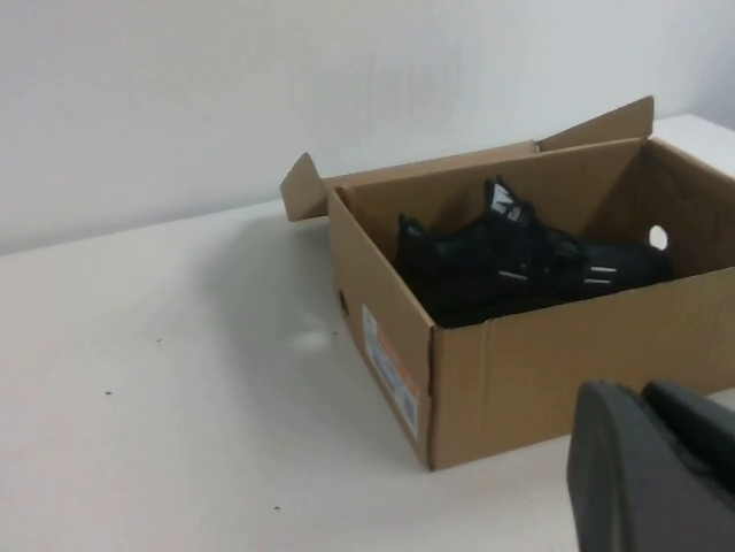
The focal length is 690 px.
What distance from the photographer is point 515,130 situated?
2.999ft

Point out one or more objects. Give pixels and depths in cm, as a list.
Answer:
- box (551, 368): 45.5 cm

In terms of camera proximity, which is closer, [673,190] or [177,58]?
[673,190]

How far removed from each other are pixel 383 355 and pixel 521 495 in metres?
0.14

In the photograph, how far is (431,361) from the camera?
42.2 cm

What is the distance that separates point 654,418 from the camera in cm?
9.6

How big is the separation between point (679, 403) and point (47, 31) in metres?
0.68

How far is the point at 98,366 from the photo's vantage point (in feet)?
1.92

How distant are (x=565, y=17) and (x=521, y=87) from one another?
9.2 cm

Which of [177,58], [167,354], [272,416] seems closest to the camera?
[272,416]

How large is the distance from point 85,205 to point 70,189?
24 millimetres

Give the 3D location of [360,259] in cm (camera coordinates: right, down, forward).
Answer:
(-0.3, -2.4, 51.8)

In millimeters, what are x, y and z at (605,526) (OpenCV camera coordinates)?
(32, 31, 92)

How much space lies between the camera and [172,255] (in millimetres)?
732

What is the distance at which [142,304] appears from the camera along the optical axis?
659 mm

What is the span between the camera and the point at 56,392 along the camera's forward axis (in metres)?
0.56

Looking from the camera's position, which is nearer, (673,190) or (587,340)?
(587,340)

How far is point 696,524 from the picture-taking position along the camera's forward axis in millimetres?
68
